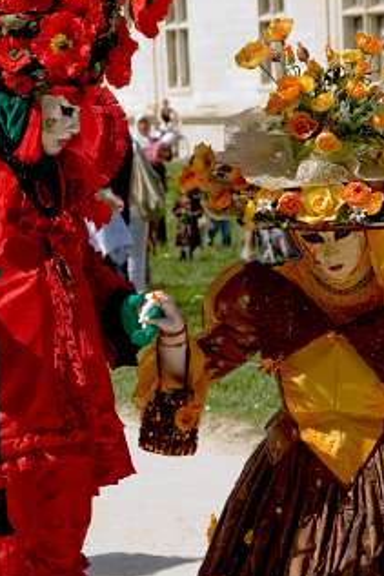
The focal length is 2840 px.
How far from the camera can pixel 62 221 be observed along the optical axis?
665 centimetres

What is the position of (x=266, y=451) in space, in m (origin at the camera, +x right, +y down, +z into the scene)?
(0.18, 0.40, 6.97)

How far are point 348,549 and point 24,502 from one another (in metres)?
0.77

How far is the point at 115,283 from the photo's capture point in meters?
6.91

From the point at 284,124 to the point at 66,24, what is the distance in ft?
2.21

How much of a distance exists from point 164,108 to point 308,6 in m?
5.79

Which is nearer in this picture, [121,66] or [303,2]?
[121,66]

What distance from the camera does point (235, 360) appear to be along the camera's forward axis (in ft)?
22.7

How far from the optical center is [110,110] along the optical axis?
689 centimetres

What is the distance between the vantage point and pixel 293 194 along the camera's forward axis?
6586mm

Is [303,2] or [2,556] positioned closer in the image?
[2,556]

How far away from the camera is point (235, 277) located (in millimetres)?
6899

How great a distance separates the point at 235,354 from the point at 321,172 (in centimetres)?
56

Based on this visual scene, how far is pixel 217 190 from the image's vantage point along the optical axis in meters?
6.88

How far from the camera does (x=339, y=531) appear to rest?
6.67 m

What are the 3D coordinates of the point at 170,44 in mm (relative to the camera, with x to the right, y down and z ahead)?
(-358, -3977, 46617)

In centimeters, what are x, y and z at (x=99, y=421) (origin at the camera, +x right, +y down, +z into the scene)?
(-22, 32, 674)

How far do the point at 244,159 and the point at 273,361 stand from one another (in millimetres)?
502

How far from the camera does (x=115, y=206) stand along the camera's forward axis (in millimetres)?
9023

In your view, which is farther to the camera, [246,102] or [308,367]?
[246,102]

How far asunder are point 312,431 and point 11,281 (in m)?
0.82
